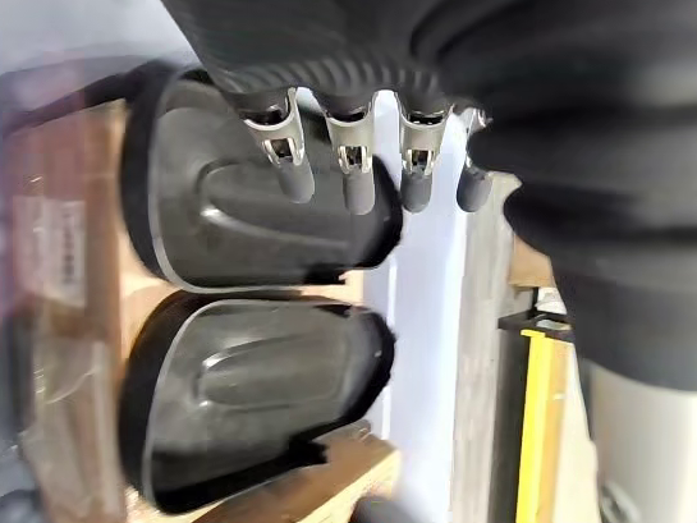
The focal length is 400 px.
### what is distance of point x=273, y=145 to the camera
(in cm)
Around 13.7 cm.

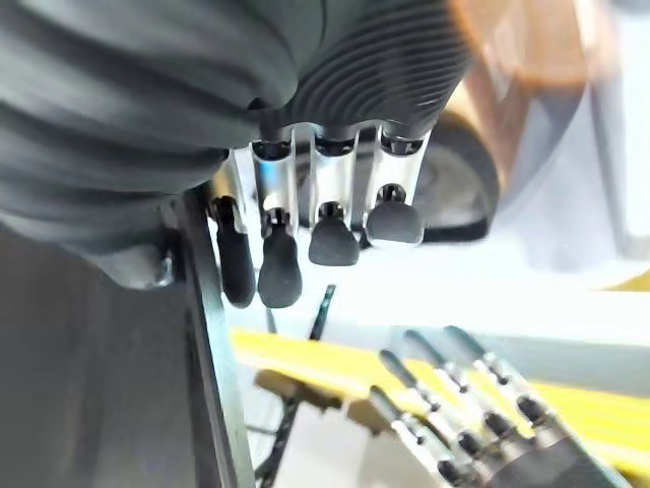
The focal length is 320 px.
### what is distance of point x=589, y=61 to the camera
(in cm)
Around 21.1 cm.

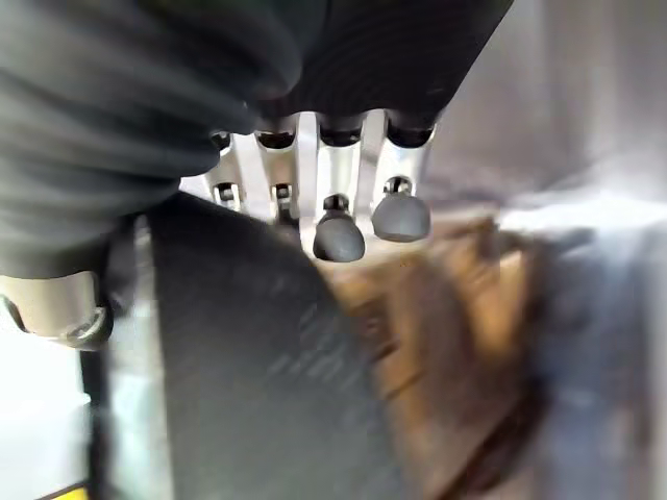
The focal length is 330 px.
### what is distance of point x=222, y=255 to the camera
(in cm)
Around 7.4 cm.

